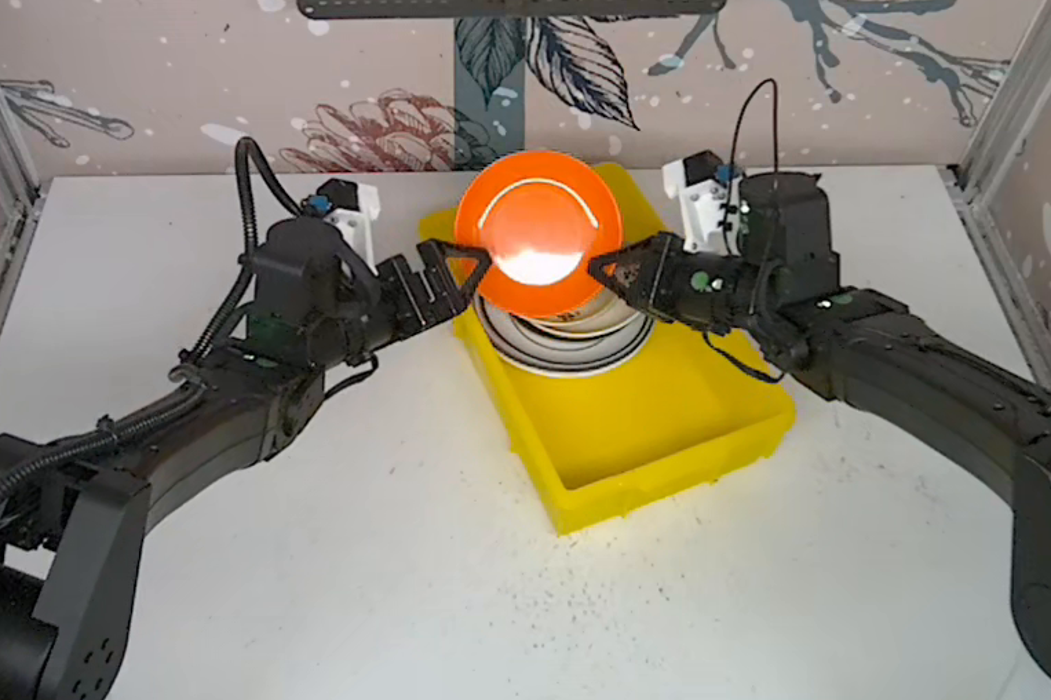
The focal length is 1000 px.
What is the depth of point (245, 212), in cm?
72.4
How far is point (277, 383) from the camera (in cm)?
68.5
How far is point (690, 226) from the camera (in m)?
0.848
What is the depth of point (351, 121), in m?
1.241
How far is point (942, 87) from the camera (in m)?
1.206
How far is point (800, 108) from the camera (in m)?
1.232
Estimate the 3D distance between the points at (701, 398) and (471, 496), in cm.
26.4
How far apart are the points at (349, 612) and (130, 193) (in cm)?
61.7
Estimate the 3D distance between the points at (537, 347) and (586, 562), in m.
0.223
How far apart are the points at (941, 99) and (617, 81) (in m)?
0.397
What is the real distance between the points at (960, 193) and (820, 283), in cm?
66.4
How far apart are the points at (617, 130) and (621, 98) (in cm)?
4.5
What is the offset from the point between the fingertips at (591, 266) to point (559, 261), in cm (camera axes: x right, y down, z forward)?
-2.9, -0.5, 0.3
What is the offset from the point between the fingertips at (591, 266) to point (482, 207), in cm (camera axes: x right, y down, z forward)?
-10.0, -5.4, -0.2
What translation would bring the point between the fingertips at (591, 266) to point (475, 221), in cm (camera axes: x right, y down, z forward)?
-10.6, -4.1, -0.4
